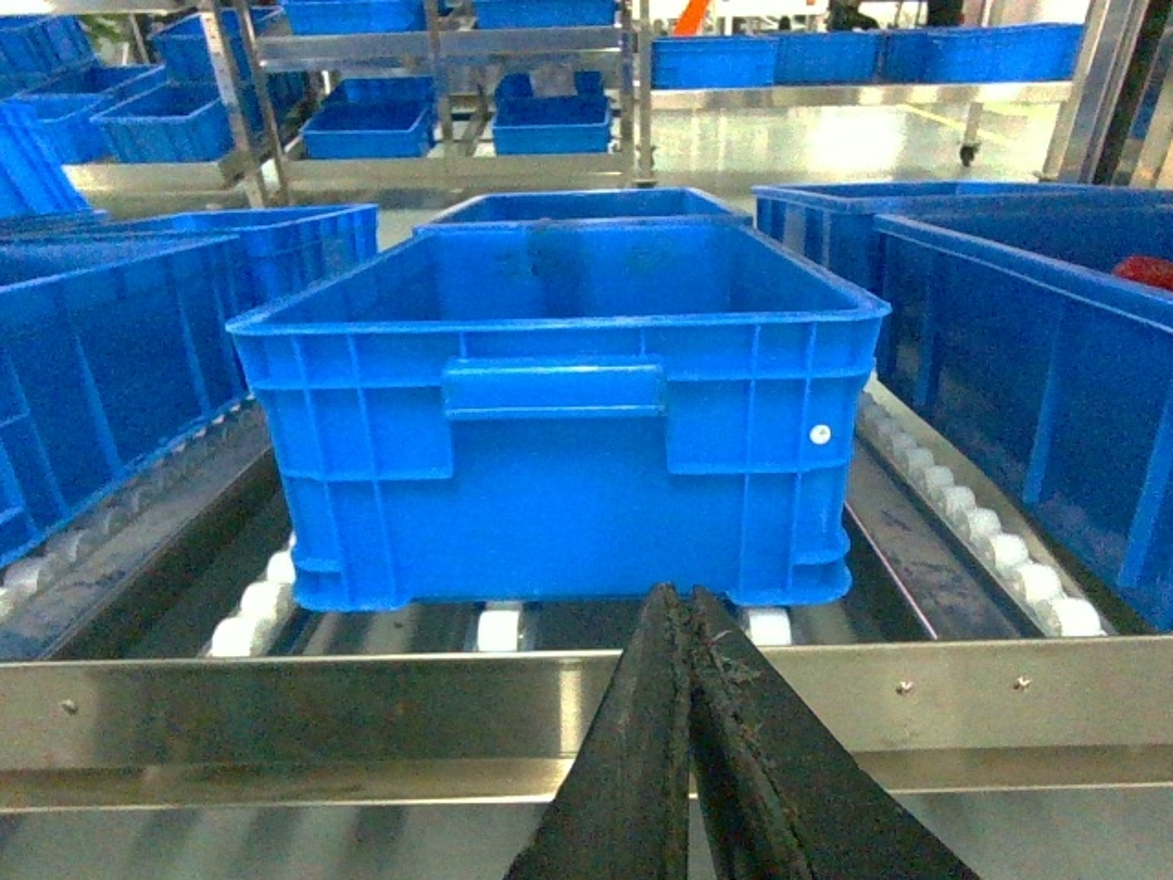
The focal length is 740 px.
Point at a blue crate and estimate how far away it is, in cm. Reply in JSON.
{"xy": [559, 431], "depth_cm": 36.0}
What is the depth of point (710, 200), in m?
0.92
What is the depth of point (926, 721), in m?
0.36
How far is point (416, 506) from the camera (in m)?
0.38
